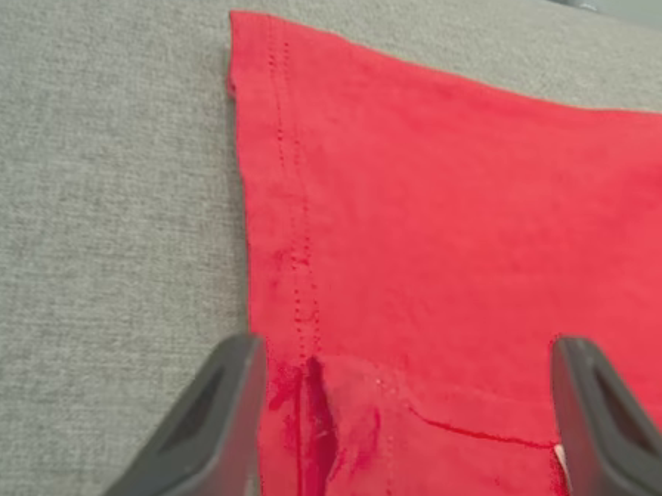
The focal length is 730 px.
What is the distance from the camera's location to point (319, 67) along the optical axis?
0.23m

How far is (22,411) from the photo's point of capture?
14.6 cm

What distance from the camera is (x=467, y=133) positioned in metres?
0.24

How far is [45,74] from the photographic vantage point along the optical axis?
0.704ft

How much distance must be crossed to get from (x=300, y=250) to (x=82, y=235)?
0.05 meters

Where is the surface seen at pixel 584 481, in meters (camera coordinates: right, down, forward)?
(0.031, 0.029, 0.084)

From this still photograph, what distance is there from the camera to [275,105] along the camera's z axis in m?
0.22

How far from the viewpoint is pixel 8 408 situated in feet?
0.48

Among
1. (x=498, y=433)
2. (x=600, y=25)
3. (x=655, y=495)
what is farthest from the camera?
(x=600, y=25)

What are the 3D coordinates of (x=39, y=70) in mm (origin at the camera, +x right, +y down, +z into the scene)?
(-82, -50, 215)

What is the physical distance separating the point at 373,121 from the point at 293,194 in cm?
4.7

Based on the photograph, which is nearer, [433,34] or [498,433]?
[498,433]

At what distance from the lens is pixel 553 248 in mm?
214

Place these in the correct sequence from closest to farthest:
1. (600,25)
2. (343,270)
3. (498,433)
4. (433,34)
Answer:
(498,433) → (343,270) → (433,34) → (600,25)

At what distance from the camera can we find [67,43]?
22.7 centimetres

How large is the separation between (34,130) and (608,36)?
281mm

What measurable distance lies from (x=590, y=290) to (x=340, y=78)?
101 millimetres

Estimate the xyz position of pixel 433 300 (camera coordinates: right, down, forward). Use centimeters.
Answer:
(2.7, 1.4, 18.8)

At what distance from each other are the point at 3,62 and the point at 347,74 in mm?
100

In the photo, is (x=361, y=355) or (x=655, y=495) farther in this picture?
(x=361, y=355)

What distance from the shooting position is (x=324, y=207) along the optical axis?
198mm

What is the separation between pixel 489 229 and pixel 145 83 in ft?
0.36
